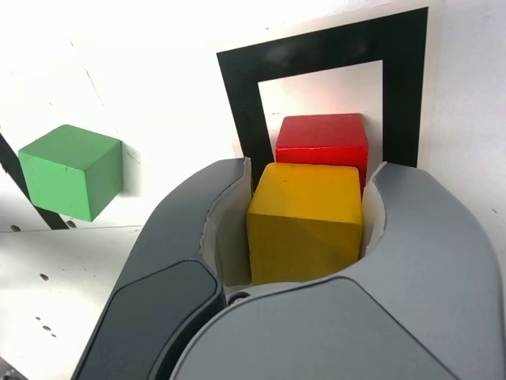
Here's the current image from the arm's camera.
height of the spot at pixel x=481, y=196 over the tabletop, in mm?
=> 0 millimeters
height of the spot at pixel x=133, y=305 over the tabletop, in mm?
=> 128 millimeters
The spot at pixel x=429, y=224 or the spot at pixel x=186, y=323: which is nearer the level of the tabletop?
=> the spot at pixel x=429, y=224
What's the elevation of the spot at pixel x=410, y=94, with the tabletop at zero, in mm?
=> 0 millimeters
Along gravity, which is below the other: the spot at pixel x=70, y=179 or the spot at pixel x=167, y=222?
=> the spot at pixel x=70, y=179
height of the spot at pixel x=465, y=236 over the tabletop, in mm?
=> 104 millimeters
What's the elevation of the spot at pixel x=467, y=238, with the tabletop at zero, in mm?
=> 105 millimeters
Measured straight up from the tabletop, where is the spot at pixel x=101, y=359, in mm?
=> 140 millimeters
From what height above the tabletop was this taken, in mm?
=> 163 millimeters
